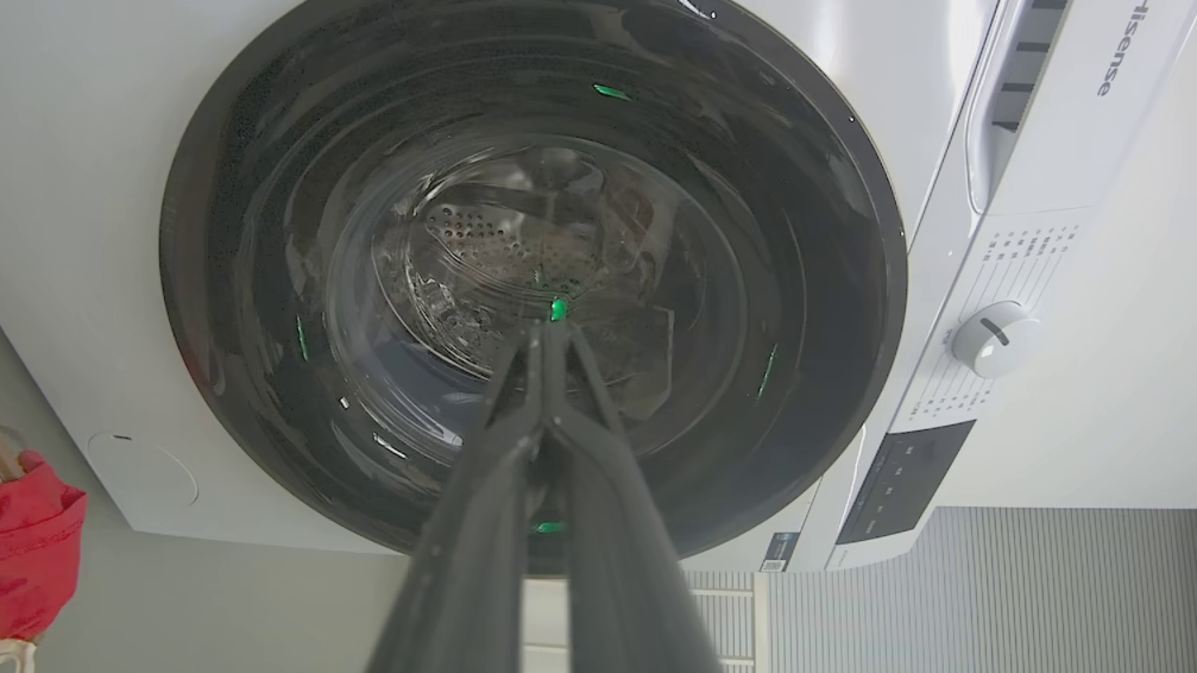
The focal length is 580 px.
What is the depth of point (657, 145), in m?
0.344
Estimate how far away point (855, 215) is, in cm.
33.3
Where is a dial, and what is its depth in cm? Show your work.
Position in the image: (995, 337)
Opposite edges: (971, 370), (1022, 308)
Apparent size = √((1022 − 971)² + (370 − 308)²) = 80 px
True size ≈ 5.9 cm
Distance from the camera = focal length × true size ÷ apparent size = 580 × 5.9 ÷ 80 = 42.8 cm
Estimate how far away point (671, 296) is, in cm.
42.8
